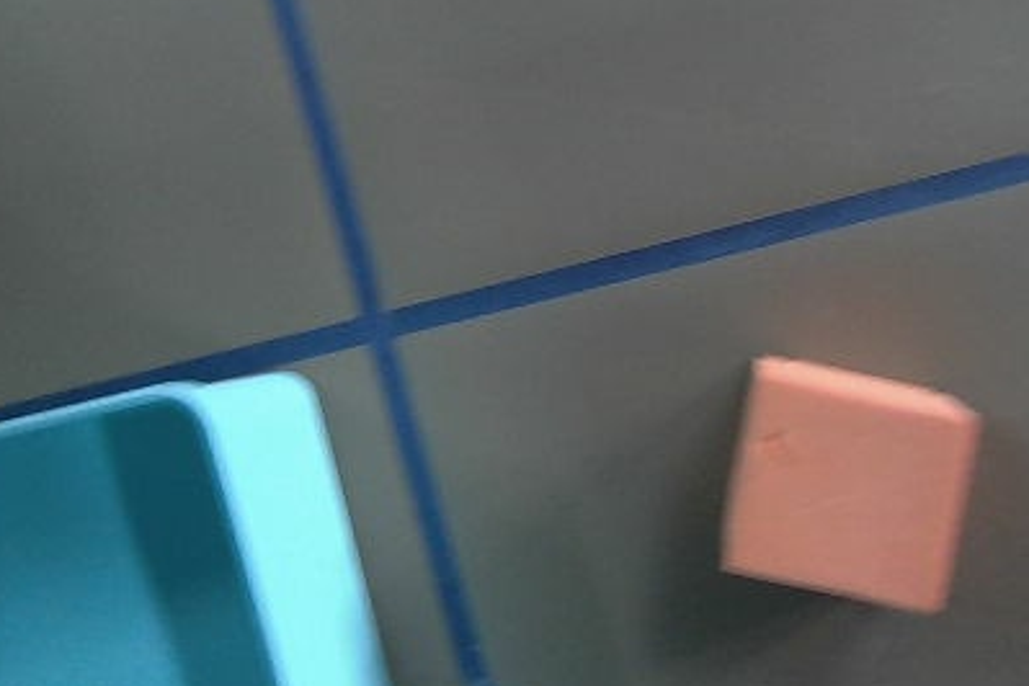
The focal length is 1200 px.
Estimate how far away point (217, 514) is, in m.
0.438
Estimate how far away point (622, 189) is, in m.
0.417
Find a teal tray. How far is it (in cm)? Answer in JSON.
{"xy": [70, 653], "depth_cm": 44.8}
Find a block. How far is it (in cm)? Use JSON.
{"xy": [854, 462], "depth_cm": 35.9}
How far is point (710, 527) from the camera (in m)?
0.420
